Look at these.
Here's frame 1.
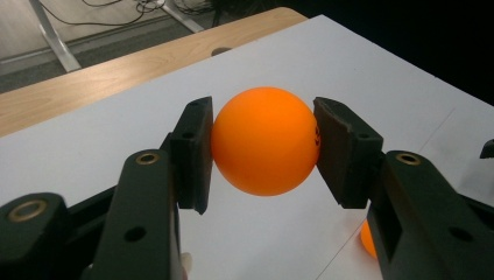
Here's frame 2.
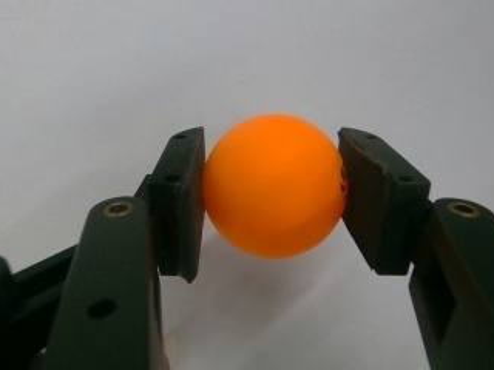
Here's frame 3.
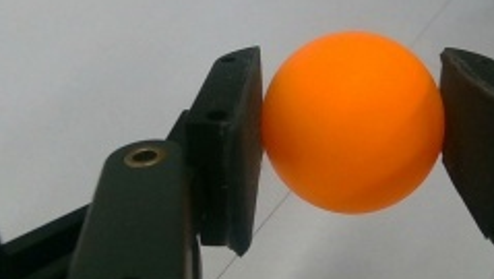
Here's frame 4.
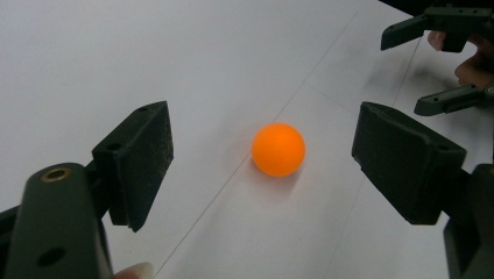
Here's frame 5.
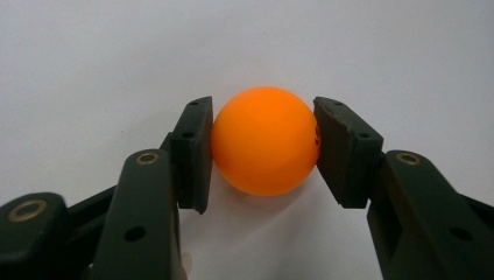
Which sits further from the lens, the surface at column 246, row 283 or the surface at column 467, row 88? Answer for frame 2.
surface at column 467, row 88
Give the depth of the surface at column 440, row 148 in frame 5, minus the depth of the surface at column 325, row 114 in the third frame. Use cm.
4.2
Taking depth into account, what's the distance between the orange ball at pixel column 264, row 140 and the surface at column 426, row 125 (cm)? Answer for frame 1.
36.2
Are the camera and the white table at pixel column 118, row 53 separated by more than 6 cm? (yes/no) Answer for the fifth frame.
Yes
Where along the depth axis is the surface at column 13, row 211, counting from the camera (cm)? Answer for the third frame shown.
19.2
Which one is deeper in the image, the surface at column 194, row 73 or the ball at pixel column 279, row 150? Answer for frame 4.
surface at column 194, row 73
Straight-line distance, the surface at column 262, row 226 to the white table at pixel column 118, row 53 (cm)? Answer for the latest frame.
11.0
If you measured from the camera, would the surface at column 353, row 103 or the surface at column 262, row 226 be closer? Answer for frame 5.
surface at column 262, row 226
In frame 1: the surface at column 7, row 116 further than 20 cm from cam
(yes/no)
Yes
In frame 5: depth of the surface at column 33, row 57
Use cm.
12.1
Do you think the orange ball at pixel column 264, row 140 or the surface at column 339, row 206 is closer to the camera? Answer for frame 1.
orange ball at pixel column 264, row 140
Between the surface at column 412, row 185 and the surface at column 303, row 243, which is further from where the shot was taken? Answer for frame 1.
surface at column 303, row 243
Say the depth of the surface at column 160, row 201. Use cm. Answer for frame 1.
6.0
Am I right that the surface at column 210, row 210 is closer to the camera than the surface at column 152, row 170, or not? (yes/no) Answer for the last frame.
No
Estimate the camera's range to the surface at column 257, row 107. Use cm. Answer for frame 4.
23.6
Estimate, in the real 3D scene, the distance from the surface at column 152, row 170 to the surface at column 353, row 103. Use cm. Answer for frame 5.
10.8
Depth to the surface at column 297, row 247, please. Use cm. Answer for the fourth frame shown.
17.6
